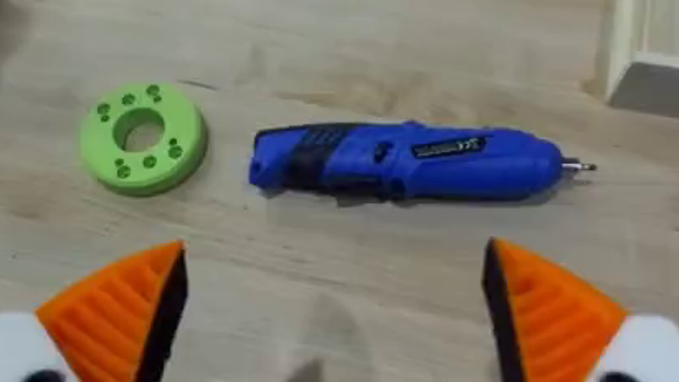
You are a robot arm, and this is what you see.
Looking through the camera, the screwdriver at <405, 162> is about 15.4 in away.
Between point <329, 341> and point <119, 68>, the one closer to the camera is point <329, 341>.
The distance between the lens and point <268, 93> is 18.4 in.
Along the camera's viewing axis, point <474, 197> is 16.6 in out.
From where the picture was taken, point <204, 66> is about 18.9 in away.
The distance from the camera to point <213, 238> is 16.4 in.
